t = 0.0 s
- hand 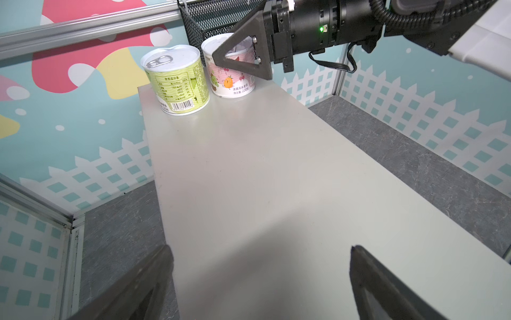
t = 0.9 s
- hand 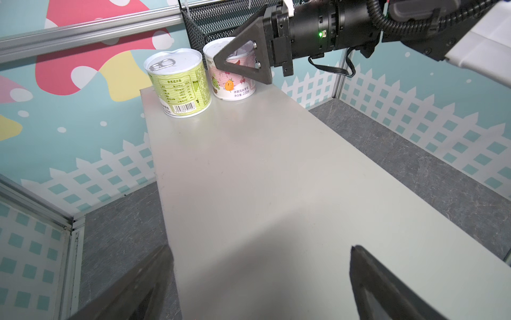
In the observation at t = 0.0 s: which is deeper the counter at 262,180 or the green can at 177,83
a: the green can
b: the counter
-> a
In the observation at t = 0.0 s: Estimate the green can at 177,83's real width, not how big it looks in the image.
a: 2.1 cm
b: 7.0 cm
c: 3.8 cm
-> b
